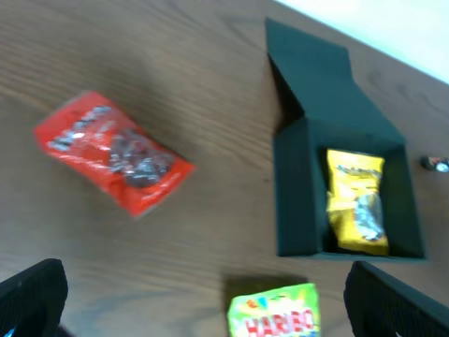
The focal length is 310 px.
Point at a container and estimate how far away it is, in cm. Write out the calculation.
Pixel: (311, 68)
Endpoints: (273, 143), (402, 136)
Size in pixels = √((402 - 273)² + (143 - 136)²) = 129 px
True size ≈ 20.5 cm
Depth = focal length · true size / size in pixels = 310 · 20.5 / 129 = 49.3 cm
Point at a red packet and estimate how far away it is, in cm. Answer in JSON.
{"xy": [112, 153], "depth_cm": 32.7}
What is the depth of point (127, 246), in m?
0.345
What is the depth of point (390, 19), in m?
0.598
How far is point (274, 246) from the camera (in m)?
0.419
